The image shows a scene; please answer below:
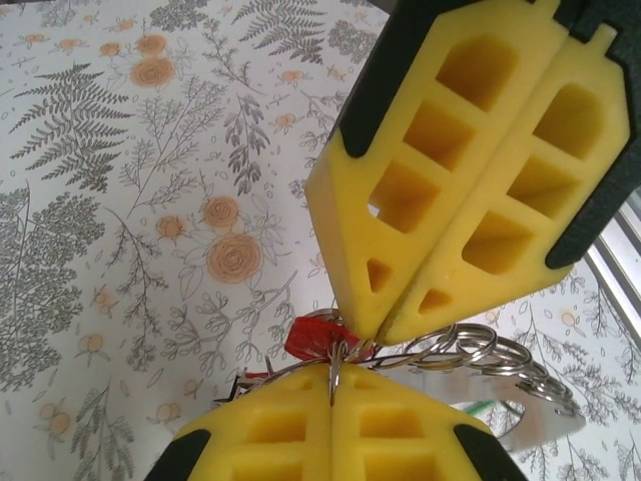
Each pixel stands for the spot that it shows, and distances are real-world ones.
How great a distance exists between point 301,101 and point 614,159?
32.0cm

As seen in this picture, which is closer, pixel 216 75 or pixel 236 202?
pixel 236 202

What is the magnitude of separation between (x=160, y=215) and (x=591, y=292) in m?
0.32

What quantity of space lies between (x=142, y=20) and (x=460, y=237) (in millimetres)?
460

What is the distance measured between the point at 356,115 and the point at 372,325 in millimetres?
38

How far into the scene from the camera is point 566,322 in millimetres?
268

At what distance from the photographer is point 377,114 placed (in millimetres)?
63

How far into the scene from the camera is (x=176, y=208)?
11.79 inches

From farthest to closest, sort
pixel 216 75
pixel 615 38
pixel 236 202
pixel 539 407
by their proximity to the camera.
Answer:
pixel 216 75 → pixel 236 202 → pixel 539 407 → pixel 615 38

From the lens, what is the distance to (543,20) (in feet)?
0.20

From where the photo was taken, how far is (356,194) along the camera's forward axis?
0.219 feet

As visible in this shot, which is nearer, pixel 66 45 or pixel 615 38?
pixel 615 38

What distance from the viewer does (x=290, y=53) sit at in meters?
0.39

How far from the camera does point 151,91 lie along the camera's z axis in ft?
1.17

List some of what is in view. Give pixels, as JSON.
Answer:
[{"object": "keyring", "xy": [479, 353]}]

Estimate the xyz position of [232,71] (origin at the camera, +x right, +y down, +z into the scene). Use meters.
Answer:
(-0.087, -0.163, 0.373)

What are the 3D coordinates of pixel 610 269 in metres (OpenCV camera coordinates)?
(0.214, 0.021, 0.288)

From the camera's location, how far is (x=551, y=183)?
70 millimetres
